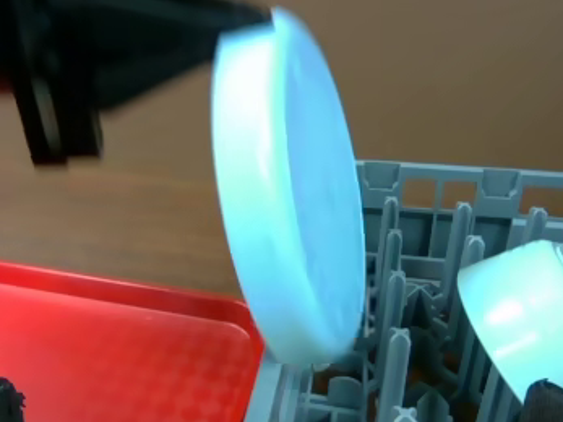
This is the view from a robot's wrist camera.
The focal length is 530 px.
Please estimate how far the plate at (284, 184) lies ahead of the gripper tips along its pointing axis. 0.094 m
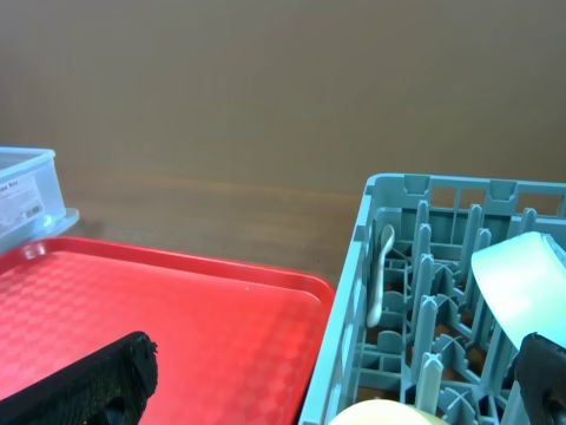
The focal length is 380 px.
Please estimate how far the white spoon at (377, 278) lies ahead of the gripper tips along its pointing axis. 0.242 m
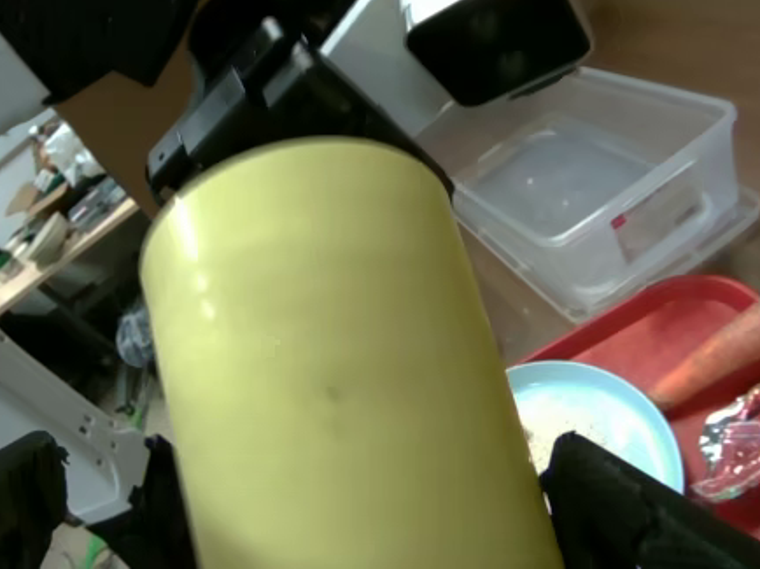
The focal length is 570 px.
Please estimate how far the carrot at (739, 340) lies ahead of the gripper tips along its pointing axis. 0.252 m
